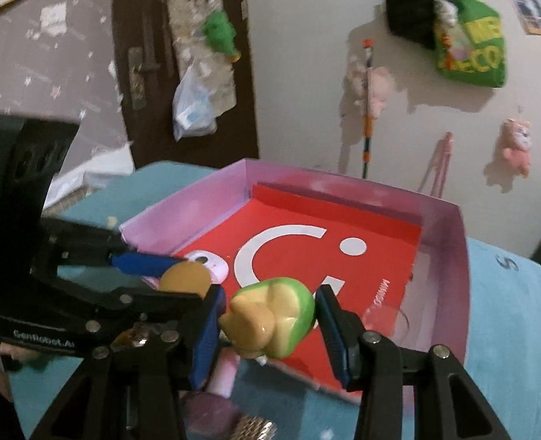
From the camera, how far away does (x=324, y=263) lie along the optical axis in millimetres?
263

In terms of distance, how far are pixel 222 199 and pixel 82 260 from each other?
0.239 metres

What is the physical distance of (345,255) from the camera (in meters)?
0.269

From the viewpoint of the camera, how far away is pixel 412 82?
32.44 inches

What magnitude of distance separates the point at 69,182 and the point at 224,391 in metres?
0.765

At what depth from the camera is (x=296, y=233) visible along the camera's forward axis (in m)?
0.313

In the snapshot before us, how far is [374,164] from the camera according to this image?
1.137 m

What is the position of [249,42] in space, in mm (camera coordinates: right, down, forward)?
(-119, -1014, 1121)

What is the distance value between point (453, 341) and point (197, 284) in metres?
0.177

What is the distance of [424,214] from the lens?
0.824 ft

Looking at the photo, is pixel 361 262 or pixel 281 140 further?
pixel 281 140

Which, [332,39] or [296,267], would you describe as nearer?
[296,267]

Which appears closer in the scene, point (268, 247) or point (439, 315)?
point (439, 315)

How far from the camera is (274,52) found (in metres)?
1.098

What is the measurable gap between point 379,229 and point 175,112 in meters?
0.903

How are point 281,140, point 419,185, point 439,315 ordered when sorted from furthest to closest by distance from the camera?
1. point 281,140
2. point 419,185
3. point 439,315

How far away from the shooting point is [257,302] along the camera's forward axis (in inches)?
3.96

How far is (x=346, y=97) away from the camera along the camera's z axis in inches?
41.03

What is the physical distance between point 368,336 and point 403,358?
0.053 ft

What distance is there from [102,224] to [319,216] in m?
0.384

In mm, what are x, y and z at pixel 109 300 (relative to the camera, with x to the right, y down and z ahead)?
(-79, 39, 96)

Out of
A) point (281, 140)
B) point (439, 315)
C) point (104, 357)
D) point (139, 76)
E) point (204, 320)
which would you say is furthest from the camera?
point (281, 140)

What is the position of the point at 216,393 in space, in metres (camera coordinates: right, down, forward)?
(-0.037, 0.120, 0.135)
